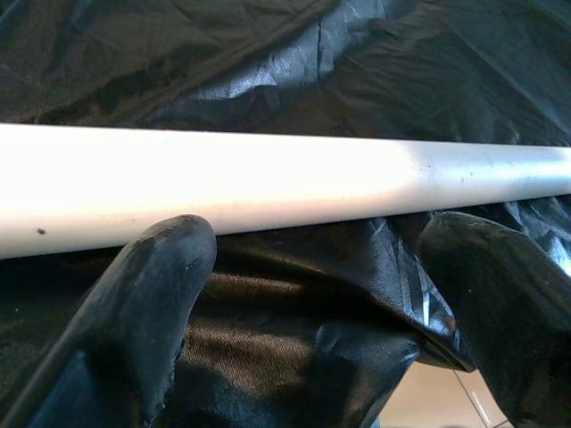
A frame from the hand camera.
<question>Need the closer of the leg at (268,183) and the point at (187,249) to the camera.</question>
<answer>the point at (187,249)</answer>
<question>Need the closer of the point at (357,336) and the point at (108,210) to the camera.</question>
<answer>the point at (108,210)</answer>
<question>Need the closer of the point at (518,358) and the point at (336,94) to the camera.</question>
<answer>the point at (518,358)</answer>
